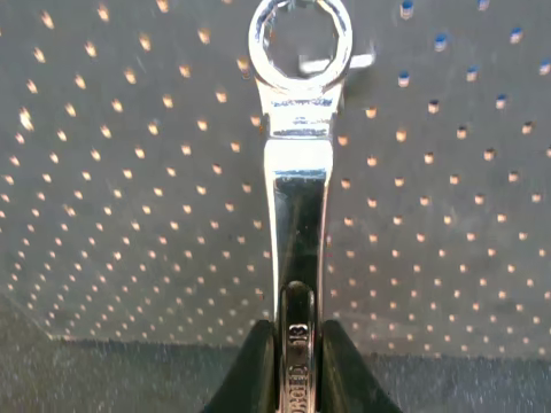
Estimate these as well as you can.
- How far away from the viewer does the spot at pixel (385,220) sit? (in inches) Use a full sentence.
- The estimated depth of the spot at pixel (385,220) from the camera is 7.8 inches.
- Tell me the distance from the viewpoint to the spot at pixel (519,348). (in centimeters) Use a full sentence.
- From where the picture was taken, the spot at pixel (519,348) is about 25.7 centimeters away.
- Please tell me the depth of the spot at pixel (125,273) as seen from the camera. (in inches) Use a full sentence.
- Seen from the camera, the spot at pixel (125,273) lies at a depth of 10.7 inches.
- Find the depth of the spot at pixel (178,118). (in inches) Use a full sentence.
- Relative to the camera, the spot at pixel (178,118) sits at a depth of 7.0 inches.
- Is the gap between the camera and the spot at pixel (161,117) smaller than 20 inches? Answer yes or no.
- Yes
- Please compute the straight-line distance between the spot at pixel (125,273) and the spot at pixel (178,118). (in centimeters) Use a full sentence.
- The actual distance between the spot at pixel (125,273) and the spot at pixel (178,118) is close to 14.3 centimeters.
